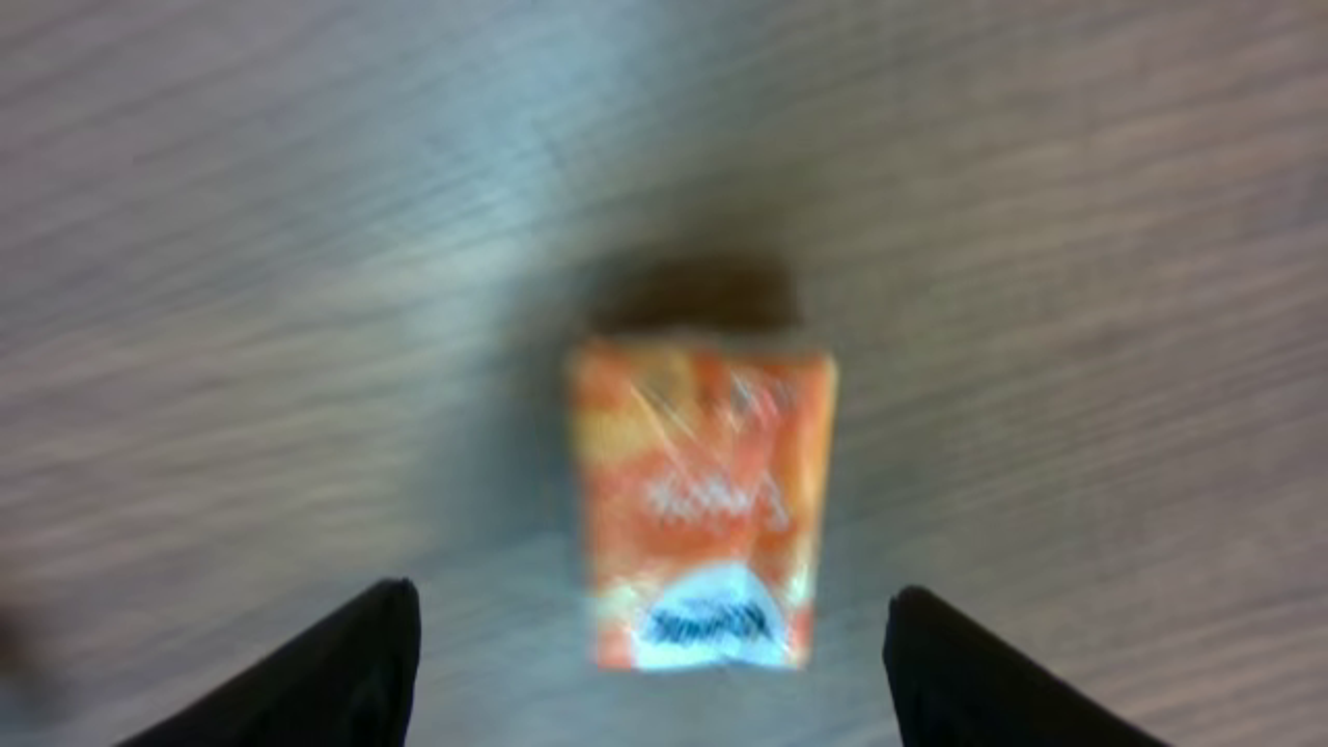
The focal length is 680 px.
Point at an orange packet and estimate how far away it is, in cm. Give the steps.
Pixel: (702, 422)
Edge pixels: (586, 505), (820, 505)
Span in the image = 820 - 586 = 234 px
Real span: about 4.9 cm
Distance = focal length * real span / span in the image = 680 * 4.9 / 234 = 14.2 cm
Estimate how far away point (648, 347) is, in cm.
13.6
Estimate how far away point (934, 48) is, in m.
0.147
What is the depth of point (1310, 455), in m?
0.178
